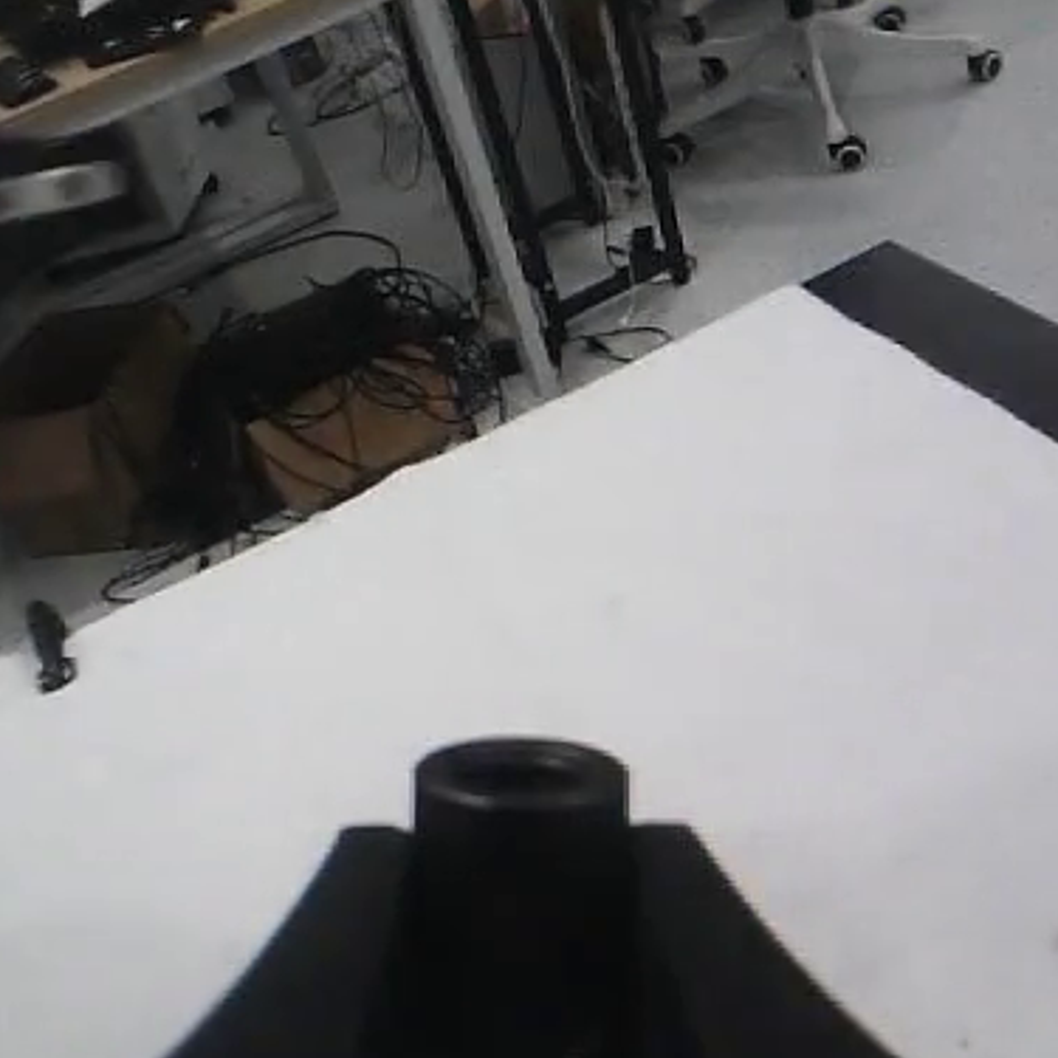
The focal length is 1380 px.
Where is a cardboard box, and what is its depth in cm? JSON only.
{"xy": [60, 433], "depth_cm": 203.9}
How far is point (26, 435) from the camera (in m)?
2.059
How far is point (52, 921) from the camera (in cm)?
64.6
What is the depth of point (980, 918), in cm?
51.6
